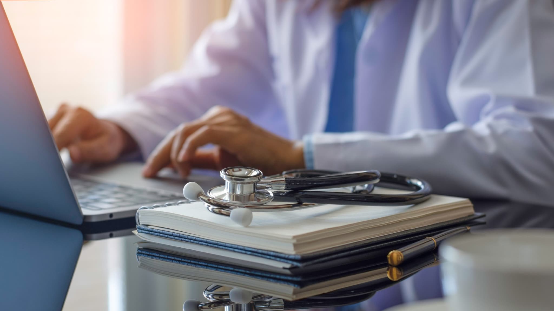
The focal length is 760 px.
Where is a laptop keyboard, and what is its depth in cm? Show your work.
Position in the image: (118, 195)
Edges: (75, 192), (187, 201)
Size in the image = √((187 - 75)² + (201 - 192)²) = 112 px
Actual size ≈ 9.9 cm
Distance = focal length × actual size / size in the image = 760 × 9.9 / 112 = 67.2 cm
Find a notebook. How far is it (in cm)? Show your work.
Position in the image: (289, 260)
Edges: (142, 246), (482, 221)
Size in the image = √((482 - 142)² + (246 - 221)²) = 341 px
Actual size ≈ 20.7 cm
Distance = focal length × actual size / size in the image = 760 × 20.7 / 341 = 46.1 cm
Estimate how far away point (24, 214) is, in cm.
61.0
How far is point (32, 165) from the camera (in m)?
0.545
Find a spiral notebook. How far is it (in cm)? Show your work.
Position in the image: (306, 225)
Edges: (139, 230), (472, 214)
Size in the image = √((472 - 139)² + (230 - 214)²) = 333 px
Actual size ≈ 20.6 cm
Distance = focal length × actual size / size in the image = 760 × 20.6 / 333 = 47.0 cm
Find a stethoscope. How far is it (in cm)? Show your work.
Position in the image: (299, 191)
Edges: (184, 195), (430, 186)
Size in the image = √((430 - 184)² + (195 - 186)²) = 246 px
Actual size ≈ 15.8 cm
Distance = focal length × actual size / size in the image = 760 × 15.8 / 246 = 48.8 cm
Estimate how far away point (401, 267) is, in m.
0.460
